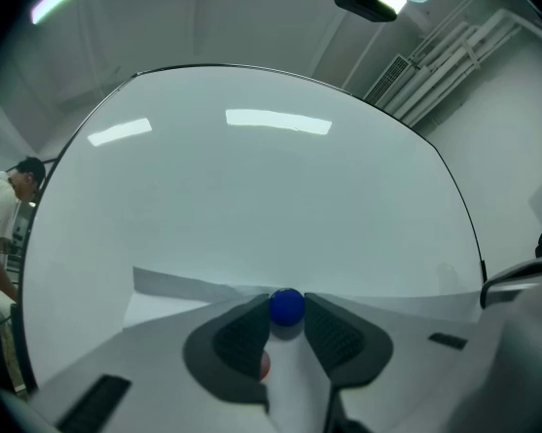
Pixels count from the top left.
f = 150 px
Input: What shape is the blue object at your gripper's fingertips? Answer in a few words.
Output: Round, like a ball
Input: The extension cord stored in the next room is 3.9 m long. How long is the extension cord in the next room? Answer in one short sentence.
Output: The extension cord is 3.9 m long.
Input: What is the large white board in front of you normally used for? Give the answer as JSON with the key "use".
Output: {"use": "writing and drawing with markers"}
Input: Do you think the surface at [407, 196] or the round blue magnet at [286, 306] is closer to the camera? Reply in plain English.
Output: Pretty sure it's the round blue magnet at [286, 306].
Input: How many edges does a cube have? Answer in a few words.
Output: Twelve edges
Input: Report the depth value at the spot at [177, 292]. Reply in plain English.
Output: 9.1 centimetres, roughly.
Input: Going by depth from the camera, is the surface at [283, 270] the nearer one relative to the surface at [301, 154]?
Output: Yes
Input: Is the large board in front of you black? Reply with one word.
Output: No
